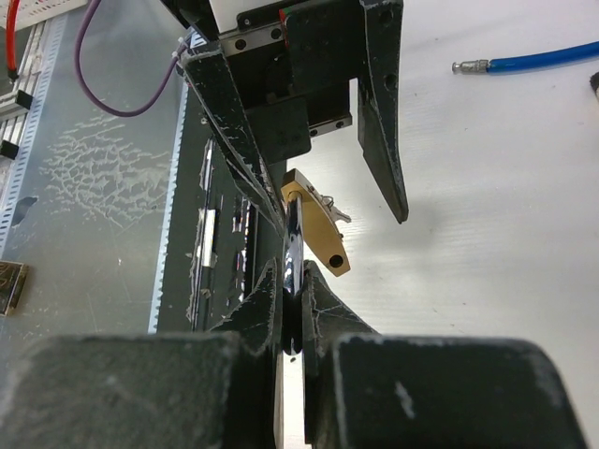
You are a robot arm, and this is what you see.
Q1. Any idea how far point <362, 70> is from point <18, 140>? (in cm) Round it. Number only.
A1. 73

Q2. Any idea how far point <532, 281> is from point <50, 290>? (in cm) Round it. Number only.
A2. 59

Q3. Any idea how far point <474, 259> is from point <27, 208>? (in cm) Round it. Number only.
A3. 67

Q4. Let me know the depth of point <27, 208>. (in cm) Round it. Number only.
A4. 60

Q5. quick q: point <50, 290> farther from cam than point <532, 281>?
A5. Yes.

